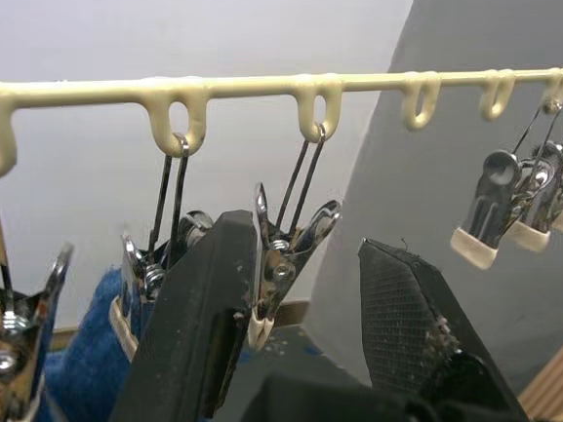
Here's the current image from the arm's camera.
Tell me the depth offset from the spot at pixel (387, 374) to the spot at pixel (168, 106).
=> ~2.6 cm
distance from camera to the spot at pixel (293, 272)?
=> ~11.6 cm
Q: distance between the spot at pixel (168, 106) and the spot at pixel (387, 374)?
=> ~8.4 cm
